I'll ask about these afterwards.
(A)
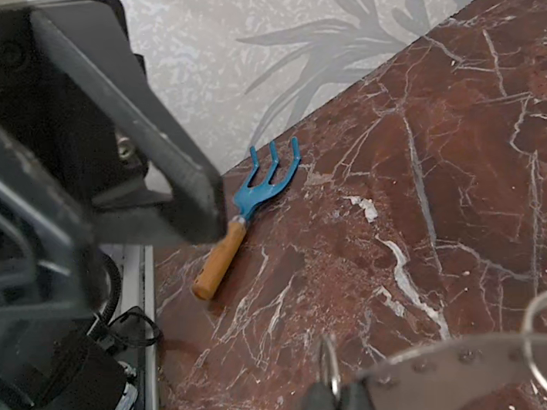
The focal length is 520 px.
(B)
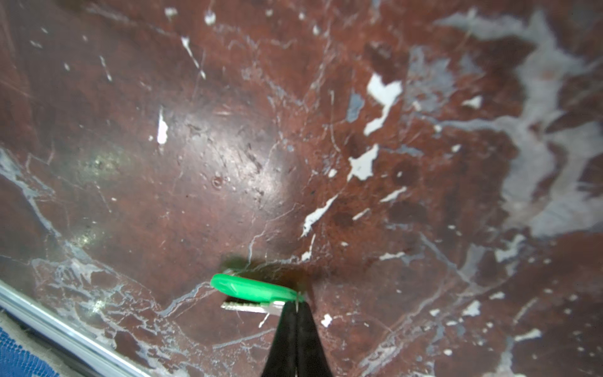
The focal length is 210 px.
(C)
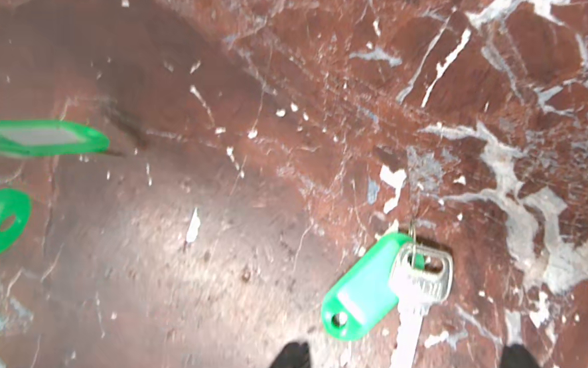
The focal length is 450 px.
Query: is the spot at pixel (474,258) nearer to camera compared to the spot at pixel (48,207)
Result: yes
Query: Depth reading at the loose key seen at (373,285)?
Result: That's 188 millimetres.
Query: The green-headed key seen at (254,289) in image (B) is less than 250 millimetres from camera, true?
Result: yes
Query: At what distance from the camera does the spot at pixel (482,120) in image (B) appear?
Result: About 69 millimetres from the camera.
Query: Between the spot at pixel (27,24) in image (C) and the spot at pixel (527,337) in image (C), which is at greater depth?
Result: The spot at pixel (27,24) in image (C) is more distant.
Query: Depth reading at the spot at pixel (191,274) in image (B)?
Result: It's roughly 119 millimetres from the lens.
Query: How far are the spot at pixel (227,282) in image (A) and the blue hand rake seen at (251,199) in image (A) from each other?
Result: Approximately 102 millimetres.
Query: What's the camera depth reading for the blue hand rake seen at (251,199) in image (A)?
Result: Estimated at 610 millimetres.
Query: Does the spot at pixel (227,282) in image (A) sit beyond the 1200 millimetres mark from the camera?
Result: no
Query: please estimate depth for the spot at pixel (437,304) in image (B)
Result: Estimated at 99 millimetres.
